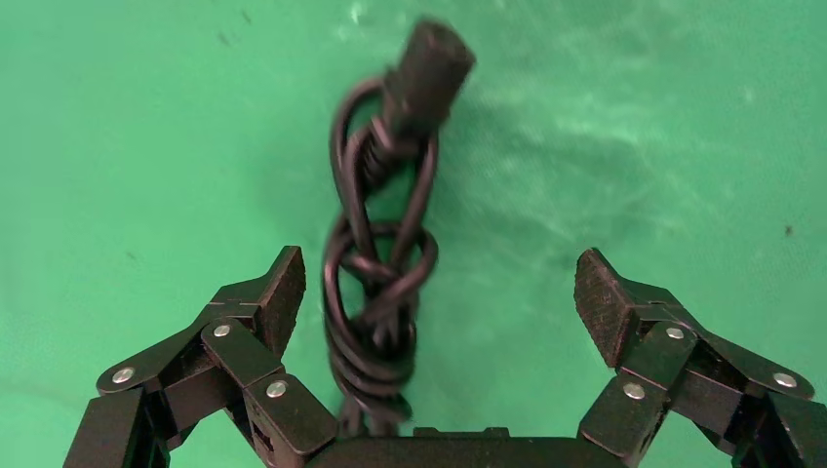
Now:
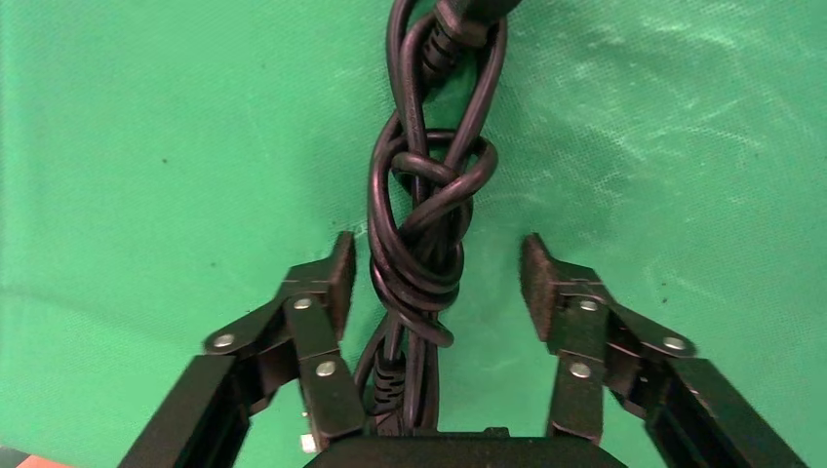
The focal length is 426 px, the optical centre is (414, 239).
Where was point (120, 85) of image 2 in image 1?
[88, 190]
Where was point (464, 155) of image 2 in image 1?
[407, 247]
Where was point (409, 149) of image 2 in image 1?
[356, 248]
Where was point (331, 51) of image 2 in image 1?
[282, 155]
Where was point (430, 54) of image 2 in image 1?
[370, 163]
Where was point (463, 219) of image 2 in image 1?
[412, 307]
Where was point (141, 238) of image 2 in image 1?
[113, 326]
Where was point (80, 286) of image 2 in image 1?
[53, 373]
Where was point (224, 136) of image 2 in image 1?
[188, 232]
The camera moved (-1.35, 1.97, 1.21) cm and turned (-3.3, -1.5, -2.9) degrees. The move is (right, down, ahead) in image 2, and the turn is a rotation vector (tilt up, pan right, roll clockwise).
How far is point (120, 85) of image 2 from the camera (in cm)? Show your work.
Same point in image 1: (88, 190)
Lens distortion: small
With the camera's turn undone = (88, 190) rotated by (3.3, 1.5, 2.9) degrees = (106, 150)
Shift in y = 150 - 85 = 65 px
Pixels from centre = 150 - 239 = -89 px
Depth = (focal length * move down - pixels from centre * move ahead) / shift = (426 * 1.97 - (-89) * 1.21) / 65 = (839.22 - (-107.69)) / 65 = 946.91 / 65 = 14.6 cm
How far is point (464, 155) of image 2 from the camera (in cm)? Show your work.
Same point in image 1: (407, 247)
Lens distortion: small
With the camera's turn undone = (407, 247) rotated by (3.3, 1.5, 2.9) degrees = (418, 222)
Shift in y = 222 - 155 = 67 px
Pixels from centre = 222 - 239 = -17 px
Depth = (focal length * move down - pixels from centre * move ahead) / shift = (426 * 1.97 - (-17) * 1.21) / 67 = (839.22 - (-20.57)) / 67 = 859.79 / 67 = 12.8 cm
